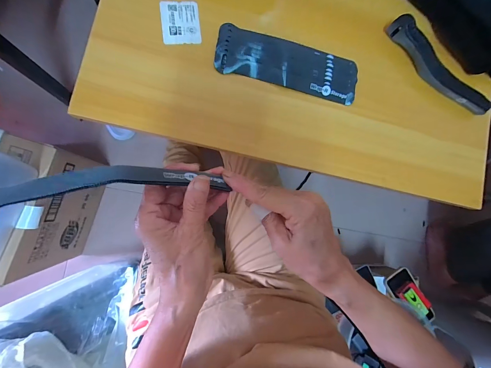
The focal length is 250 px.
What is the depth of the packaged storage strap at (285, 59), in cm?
34.2
